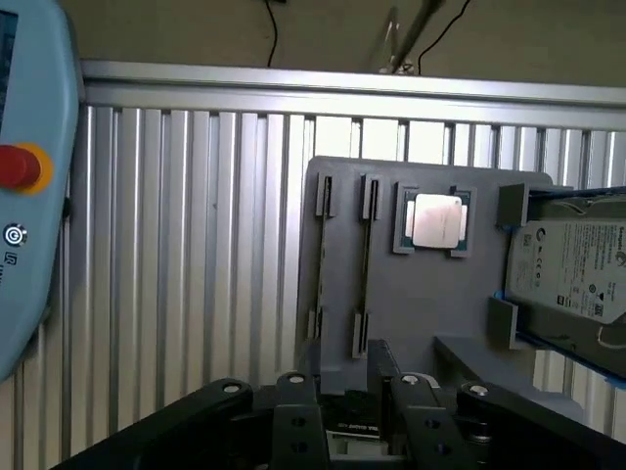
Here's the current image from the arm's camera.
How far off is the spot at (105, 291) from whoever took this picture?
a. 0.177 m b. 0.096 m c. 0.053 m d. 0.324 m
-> d.
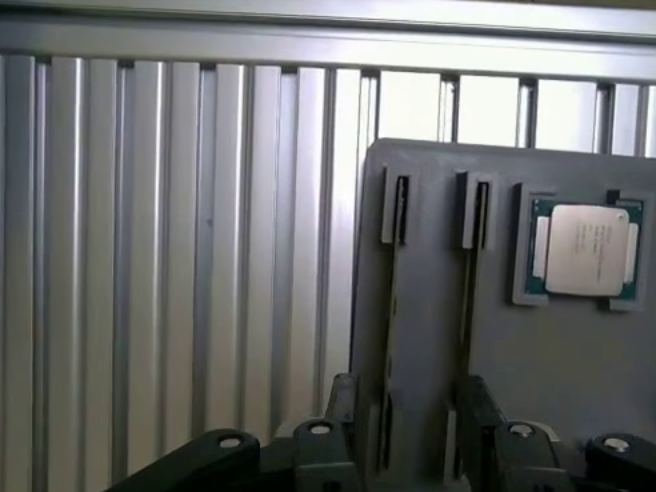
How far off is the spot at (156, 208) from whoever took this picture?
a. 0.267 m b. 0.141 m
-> a.
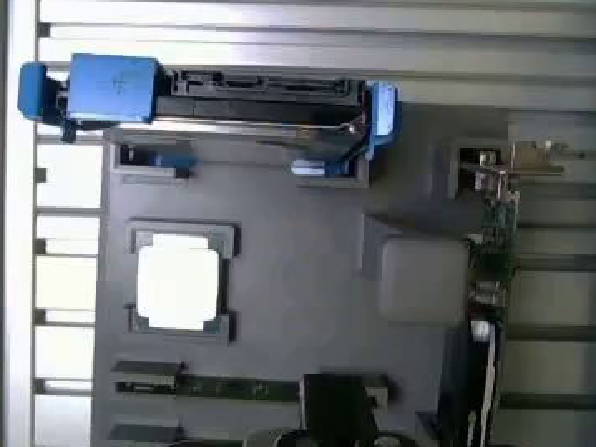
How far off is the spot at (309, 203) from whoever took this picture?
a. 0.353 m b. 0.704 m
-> a.
